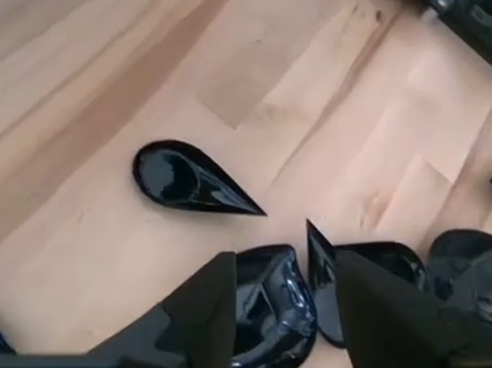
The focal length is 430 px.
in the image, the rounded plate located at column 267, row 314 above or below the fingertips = Below
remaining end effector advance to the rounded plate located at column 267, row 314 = 5.5 in
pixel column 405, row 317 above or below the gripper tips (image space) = Below
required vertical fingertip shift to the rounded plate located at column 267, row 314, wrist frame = Down by 4.3 in
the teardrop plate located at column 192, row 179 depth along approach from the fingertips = 7.4 in
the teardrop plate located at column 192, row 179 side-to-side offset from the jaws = Left by 2.0 in
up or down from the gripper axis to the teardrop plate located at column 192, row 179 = Down
